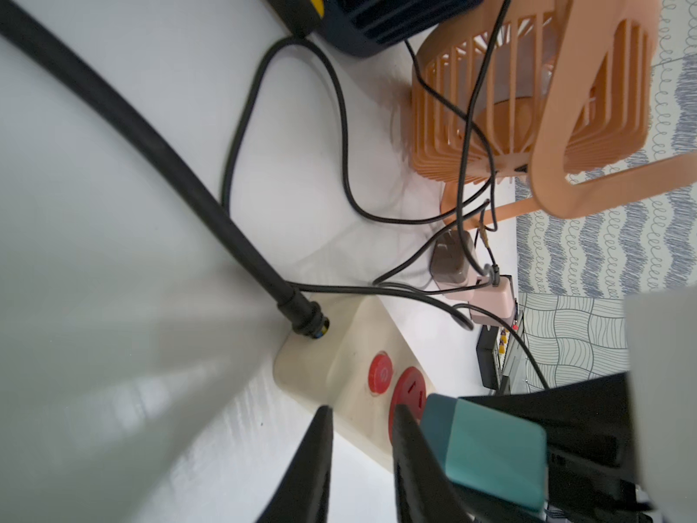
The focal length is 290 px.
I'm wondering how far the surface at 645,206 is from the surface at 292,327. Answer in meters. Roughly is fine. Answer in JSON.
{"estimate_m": 0.62}
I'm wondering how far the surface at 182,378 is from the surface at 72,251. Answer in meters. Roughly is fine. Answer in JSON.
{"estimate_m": 0.04}
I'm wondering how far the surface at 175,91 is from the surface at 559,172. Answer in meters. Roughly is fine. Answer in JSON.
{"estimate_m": 0.14}
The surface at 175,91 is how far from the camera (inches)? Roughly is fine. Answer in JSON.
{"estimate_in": 3}
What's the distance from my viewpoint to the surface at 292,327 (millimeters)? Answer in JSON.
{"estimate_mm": 125}
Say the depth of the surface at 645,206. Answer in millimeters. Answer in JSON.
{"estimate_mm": 458}
